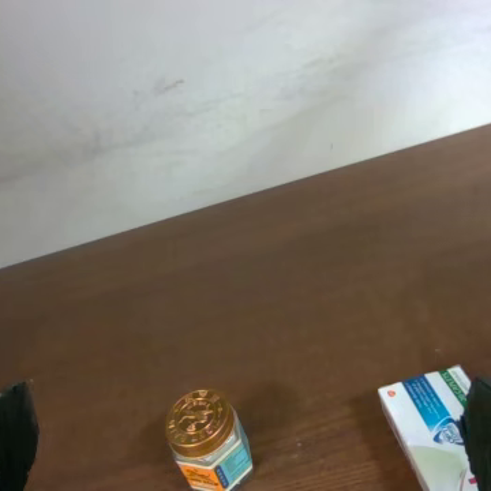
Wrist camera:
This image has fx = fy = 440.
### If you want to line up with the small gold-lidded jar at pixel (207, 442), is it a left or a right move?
Left.

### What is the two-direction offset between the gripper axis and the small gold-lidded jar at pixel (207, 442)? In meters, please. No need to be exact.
0.02 m to the left, then 0.12 m down.

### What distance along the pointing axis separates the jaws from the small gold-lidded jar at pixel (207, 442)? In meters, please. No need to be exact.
0.09 m.

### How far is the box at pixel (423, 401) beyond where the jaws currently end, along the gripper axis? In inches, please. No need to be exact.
4 in.

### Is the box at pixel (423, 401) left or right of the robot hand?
Right.

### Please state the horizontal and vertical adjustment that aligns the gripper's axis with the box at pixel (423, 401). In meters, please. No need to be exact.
0.10 m to the right, then 0.11 m down.

